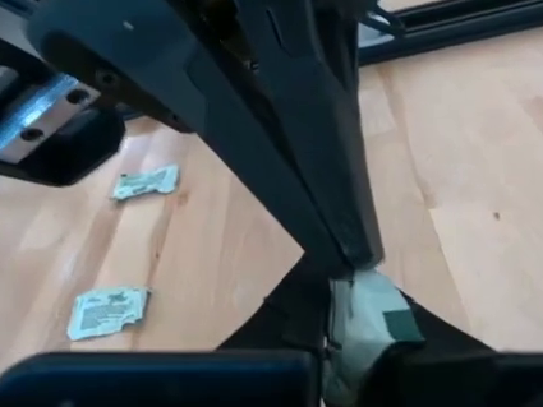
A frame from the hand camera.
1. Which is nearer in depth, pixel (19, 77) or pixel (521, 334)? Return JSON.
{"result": "pixel (19, 77)"}
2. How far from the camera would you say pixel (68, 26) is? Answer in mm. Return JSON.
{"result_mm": 84}
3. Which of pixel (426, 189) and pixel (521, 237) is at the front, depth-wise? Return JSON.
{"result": "pixel (521, 237)"}
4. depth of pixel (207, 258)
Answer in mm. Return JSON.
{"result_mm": 281}
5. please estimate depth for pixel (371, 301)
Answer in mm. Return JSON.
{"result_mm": 75}
